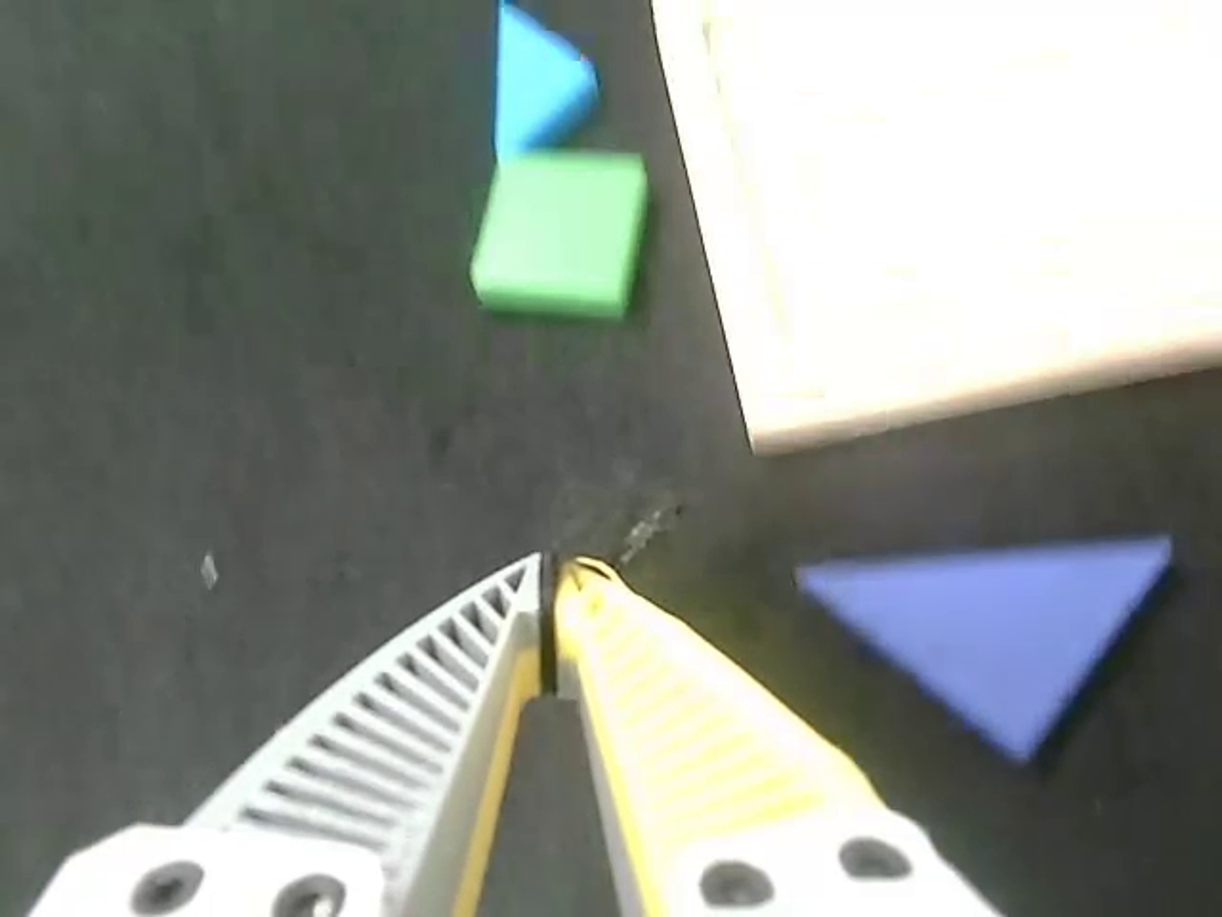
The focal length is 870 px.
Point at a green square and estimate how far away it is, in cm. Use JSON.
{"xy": [558, 230], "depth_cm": 20.3}
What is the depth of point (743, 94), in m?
0.217
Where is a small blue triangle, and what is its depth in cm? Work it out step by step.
Position in the image: (537, 79)
Edge pixels: (494, 79), (597, 83)
Size in pixels = √((597 − 494)² + (83 − 79)²) = 103 px
Physical size ≈ 2.7 cm
Depth = focal length × physical size / size in pixels = 870 × 2.7 / 103 = 22.8 cm
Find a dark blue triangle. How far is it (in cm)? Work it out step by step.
Position in the image: (993, 619)
Edge pixels: (983, 551), (999, 747)
Size in pixels = √((999 − 983)² + (747 − 551)²) = 197 px
Physical size ≈ 3.6 cm
Depth = focal length × physical size / size in pixels = 870 × 3.6 / 197 = 15.9 cm
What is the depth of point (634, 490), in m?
0.185
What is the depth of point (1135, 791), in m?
0.150
